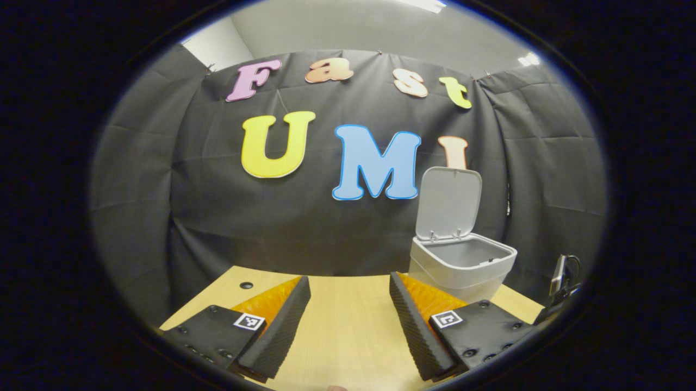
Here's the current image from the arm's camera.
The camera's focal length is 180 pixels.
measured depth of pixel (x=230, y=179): 620 millimeters
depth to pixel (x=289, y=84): 598 millimeters
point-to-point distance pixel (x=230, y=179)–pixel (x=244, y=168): 95 millimeters
